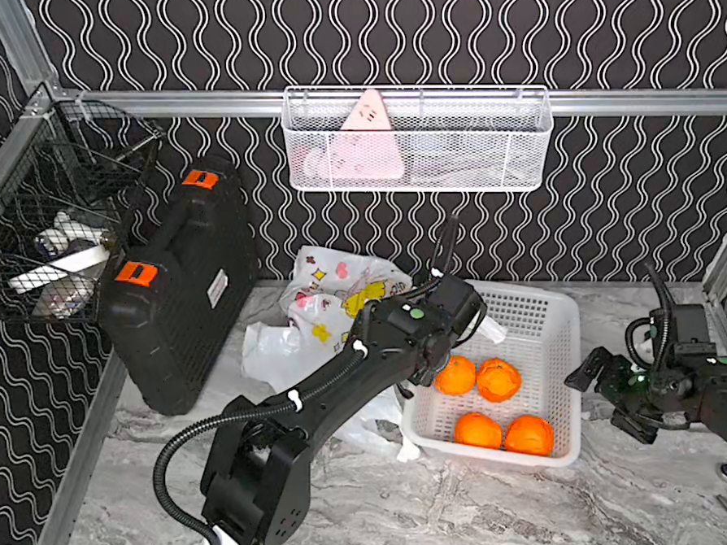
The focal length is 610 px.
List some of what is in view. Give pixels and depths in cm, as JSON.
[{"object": "white rolls in wire basket", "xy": [73, 253], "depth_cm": 76.8}, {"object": "black tool case", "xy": [171, 310], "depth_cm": 89.8}, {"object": "pink triangle item", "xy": [366, 147], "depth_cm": 88.0}]
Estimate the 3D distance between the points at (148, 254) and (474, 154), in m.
0.524
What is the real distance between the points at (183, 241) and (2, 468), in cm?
41.4
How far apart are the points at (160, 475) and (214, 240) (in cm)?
55.9
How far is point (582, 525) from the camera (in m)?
0.920
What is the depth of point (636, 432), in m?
0.839
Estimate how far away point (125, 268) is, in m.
0.861
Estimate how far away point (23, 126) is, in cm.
88.5
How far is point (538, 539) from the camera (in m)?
0.904
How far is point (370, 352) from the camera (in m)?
0.631
